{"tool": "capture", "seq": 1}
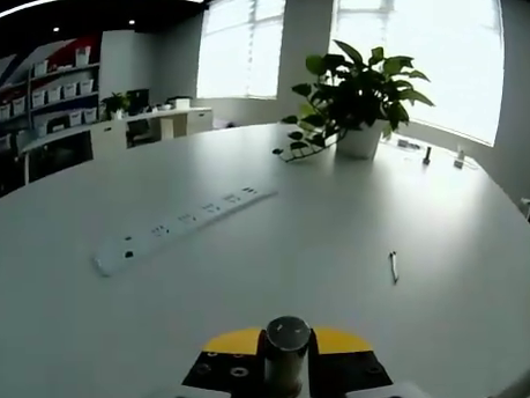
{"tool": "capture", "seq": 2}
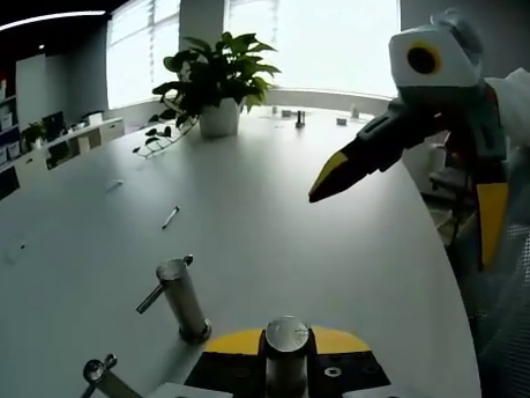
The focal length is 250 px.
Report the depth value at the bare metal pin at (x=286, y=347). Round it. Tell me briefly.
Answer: It's about 0.09 meters away.
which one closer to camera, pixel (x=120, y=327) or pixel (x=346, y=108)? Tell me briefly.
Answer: It looks like pixel (x=120, y=327) is nearer.
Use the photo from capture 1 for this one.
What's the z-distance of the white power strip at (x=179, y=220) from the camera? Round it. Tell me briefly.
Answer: Approximately 0.31 meters.
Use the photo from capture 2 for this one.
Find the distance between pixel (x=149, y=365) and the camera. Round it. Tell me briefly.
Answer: 0.13 meters.
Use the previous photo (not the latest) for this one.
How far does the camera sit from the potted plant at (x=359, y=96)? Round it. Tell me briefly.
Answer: The camera is 0.60 meters from the potted plant at (x=359, y=96).
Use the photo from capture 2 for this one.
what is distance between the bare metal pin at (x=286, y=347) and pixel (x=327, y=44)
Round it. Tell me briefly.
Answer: About 2.43 meters.
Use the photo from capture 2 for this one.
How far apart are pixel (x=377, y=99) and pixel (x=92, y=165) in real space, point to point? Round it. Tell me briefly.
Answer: Around 2.18 meters.
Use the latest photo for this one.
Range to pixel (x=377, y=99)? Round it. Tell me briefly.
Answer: Estimated at 1.94 meters.
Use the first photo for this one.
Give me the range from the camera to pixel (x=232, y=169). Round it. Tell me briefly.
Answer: It's about 0.51 meters away.
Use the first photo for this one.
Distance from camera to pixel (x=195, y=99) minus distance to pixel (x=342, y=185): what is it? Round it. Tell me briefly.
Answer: It's 3.33 meters deeper.
